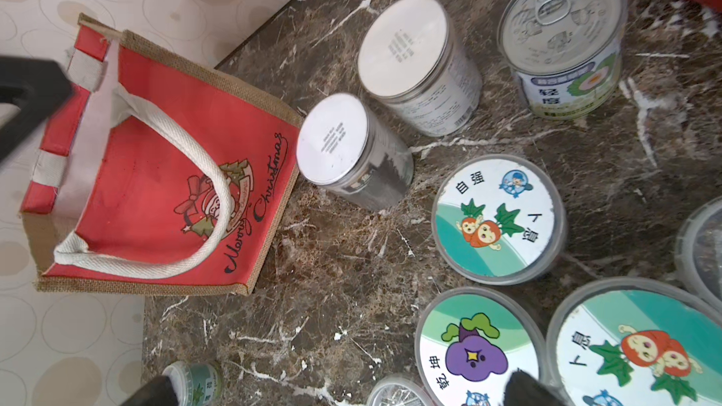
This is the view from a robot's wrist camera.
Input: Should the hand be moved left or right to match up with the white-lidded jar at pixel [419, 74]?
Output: Right, that's it.
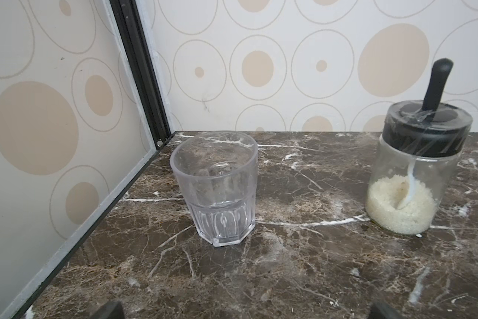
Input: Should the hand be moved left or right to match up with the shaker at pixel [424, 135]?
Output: Right, that's it.
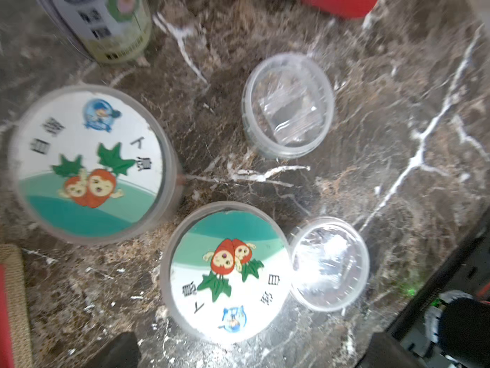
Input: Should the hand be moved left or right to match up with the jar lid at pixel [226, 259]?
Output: Left, that's it.
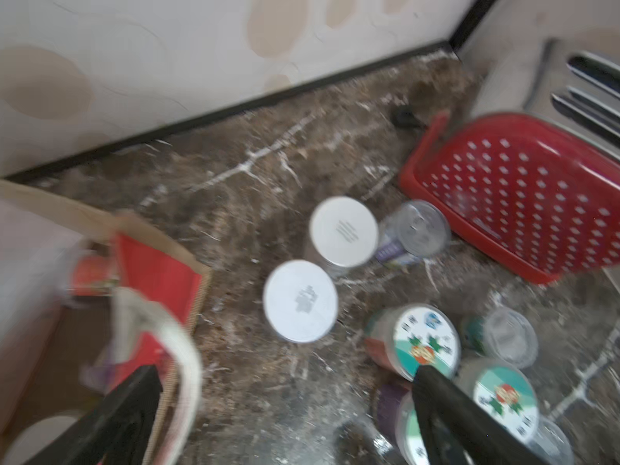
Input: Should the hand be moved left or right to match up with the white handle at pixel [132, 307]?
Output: Left, that's it.
